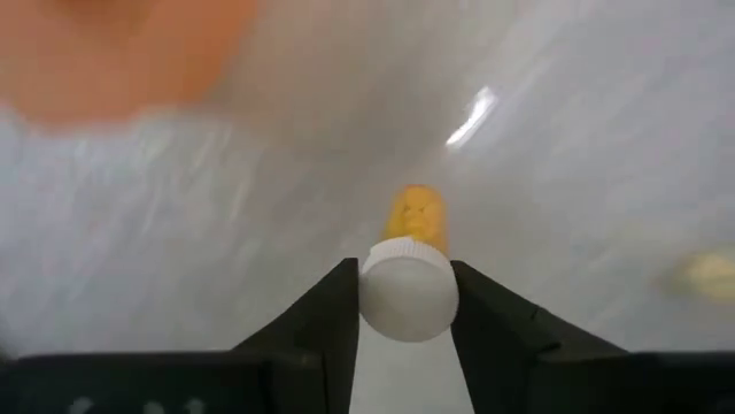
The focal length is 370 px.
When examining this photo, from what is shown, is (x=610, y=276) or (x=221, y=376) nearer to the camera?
(x=221, y=376)

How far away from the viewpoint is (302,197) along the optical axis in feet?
0.635

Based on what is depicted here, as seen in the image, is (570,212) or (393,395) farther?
(393,395)

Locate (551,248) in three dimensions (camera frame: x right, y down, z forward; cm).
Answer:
(9.6, 2.0, 19.7)

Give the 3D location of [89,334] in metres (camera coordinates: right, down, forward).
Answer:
(-0.168, 0.074, 0.220)

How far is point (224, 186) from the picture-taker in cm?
19.3

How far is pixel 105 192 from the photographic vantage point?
0.638 feet

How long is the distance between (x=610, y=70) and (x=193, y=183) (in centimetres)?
21.3

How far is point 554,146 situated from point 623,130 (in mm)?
34

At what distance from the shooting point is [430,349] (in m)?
0.230

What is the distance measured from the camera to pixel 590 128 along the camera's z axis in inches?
7.12

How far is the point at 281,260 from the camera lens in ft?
0.667

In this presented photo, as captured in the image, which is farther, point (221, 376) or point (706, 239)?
point (706, 239)

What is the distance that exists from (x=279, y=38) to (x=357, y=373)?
0.195 metres

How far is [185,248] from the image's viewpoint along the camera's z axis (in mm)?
203

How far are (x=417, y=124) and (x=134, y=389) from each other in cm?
16.5

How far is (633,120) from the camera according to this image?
17.9 cm

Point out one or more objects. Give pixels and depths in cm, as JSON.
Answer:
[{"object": "white-capped amber bottle", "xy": [410, 276], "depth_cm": 9.0}]
